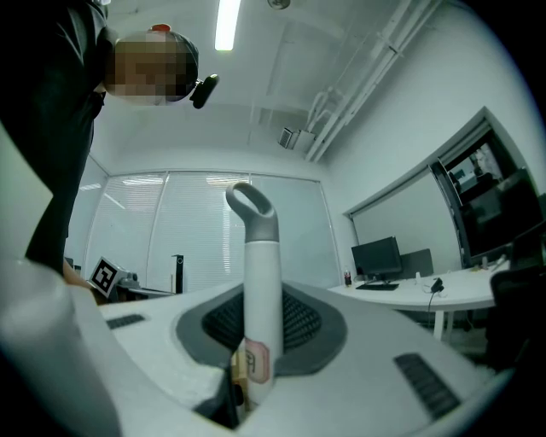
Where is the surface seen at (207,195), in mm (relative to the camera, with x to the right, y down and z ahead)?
(-754, -264, 1430)

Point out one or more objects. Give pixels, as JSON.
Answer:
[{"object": "upright white handle", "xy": [263, 257]}]

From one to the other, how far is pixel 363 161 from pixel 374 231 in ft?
3.015

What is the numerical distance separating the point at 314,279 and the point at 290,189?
1217 millimetres

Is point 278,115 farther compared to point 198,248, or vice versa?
point 278,115

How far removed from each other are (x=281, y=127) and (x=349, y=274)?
267.5 centimetres

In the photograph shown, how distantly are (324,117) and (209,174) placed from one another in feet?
6.236

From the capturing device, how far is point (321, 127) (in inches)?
69.70

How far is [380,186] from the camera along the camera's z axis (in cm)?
119.7

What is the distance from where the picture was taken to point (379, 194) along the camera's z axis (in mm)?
1274

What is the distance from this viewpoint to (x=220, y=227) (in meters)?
1.350

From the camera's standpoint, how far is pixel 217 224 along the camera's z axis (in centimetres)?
135.5

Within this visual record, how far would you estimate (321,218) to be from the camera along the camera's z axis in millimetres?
1720

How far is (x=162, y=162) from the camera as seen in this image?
1392 mm

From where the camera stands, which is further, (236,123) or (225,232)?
(236,123)

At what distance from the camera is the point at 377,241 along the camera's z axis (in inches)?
43.70

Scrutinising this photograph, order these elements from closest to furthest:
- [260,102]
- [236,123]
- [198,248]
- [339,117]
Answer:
[198,248] < [339,117] < [260,102] < [236,123]

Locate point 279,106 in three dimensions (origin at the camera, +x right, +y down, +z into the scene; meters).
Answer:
(0.137, -1.897, 1.783)
